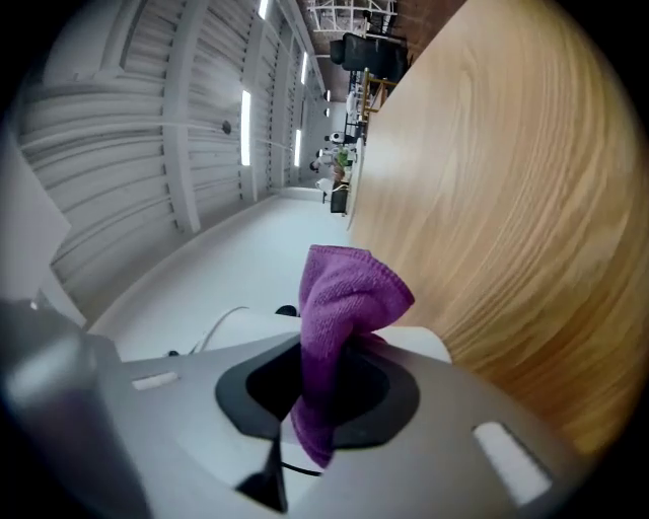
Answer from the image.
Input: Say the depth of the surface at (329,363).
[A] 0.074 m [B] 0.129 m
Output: [A] 0.074 m
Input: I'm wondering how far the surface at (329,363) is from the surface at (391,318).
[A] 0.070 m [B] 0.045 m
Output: [B] 0.045 m
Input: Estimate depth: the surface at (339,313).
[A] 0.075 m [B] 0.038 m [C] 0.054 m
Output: [A] 0.075 m
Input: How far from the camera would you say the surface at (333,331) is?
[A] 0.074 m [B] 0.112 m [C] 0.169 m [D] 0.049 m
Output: [A] 0.074 m
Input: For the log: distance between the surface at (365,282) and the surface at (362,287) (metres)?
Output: 0.003 m
